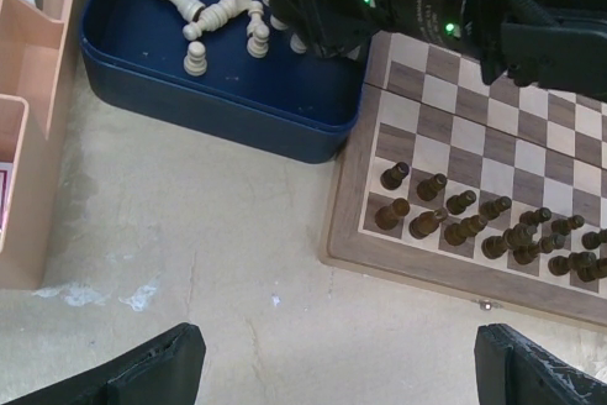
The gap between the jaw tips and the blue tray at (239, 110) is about 24.7 centimeters.
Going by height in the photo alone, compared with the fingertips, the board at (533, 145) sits higher.
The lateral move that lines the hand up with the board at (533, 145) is 14.8 centimeters to the right.
